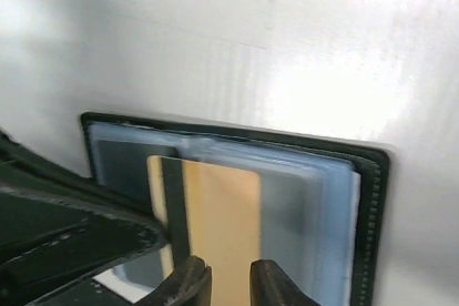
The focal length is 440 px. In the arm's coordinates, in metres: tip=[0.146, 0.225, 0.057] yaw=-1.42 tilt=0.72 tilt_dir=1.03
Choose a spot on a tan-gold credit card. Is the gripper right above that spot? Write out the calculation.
Tan-gold credit card: pixel (208, 204)
Going straight down, the gripper lands at: (280, 225)
Error right in the image ≈ -0.035 m
Error up in the image ≈ 0.000 m
Image right, in the arm's axes = (cos(yaw), sin(yaw)) = (cos(-1.42), sin(-1.42)) = (0.150, -0.989)
Image up, in the arm's axes = (-sin(yaw), cos(yaw)) = (0.989, 0.150)
Move = error right × image right + error up × image up = -0.035 × (0.150, -0.989) + 0.000 × (0.989, 0.150) = (-0.005, 0.035) m
Target = tip + move = (0.146, 0.225) + (-0.005, 0.035) = (0.141, 0.260) m
Distance to move = √((-0.005)² + 0.035²) = 0.035 m
Lined up (within 0.02 m)? 0.035 ≥ 0.02, so no
